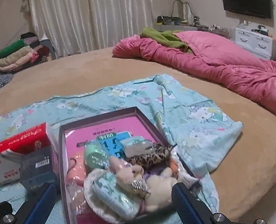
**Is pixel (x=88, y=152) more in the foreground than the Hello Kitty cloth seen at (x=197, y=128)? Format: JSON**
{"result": true}

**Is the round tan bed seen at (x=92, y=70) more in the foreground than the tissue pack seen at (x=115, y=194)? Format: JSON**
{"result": false}

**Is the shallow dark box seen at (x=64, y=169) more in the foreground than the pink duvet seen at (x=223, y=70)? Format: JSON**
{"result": true}

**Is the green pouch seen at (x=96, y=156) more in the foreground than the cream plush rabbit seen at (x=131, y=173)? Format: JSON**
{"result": false}

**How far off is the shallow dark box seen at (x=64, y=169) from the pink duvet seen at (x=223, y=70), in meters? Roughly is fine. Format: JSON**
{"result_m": 0.73}

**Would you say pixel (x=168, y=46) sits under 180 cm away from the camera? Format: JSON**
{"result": true}

